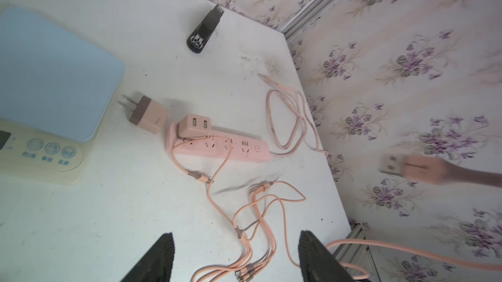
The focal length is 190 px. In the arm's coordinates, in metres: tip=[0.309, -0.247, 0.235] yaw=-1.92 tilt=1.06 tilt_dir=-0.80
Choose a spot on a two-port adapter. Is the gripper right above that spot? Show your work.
Two-port adapter: pixel (195, 123)
Spot straight below the gripper: (137, 233)
Offset right in the image ≈ 0.037 m
Offset up in the image ≈ 0.139 m
Image right, in the arm's axes = (cos(yaw), sin(yaw)) = (cos(-1.92), sin(-1.92)) = (-0.342, -0.940)
Image up, in the arm's axes = (-sin(yaw), cos(yaw)) = (0.940, -0.342)
Move = offset right · image right + offset up · image up = 0.037 · (-0.342, -0.940) + 0.139 · (0.940, -0.342) = (0.118, -0.082) m
Goal = tip + move = (0.309, -0.247) + (0.118, -0.082) = (0.427, -0.329) m
Distance to move = √(0.118² + (-0.082)²) = 0.144 m
Lined up (within 0.02 m)? 0.144 ≥ 0.02, so no
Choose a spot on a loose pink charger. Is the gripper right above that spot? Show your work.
Loose pink charger: pixel (147, 114)
Spot straight below the gripper: (137, 233)
Offset right in the image ≈ -0.023 m, after correcting for the viewing angle (in raw pixels, the point is right of the landing spot)
Offset up in the image ≈ 0.153 m
Image right, in the arm's axes = (cos(yaw), sin(yaw)) = (cos(-1.92), sin(-1.92)) = (-0.342, -0.940)
Image up, in the arm's axes = (-sin(yaw), cos(yaw)) = (0.940, -0.342)
Move = offset right · image right + offset up · image up = -0.023 · (-0.342, -0.940) + 0.153 · (0.940, -0.342) = (0.152, -0.031) m
Goal = tip + move = (0.309, -0.247) + (0.152, -0.031) = (0.461, -0.278) m
Distance to move = √(0.152² + (-0.031)²) = 0.155 m
Lined up (within 0.02 m)? 0.155 ≥ 0.02, so no
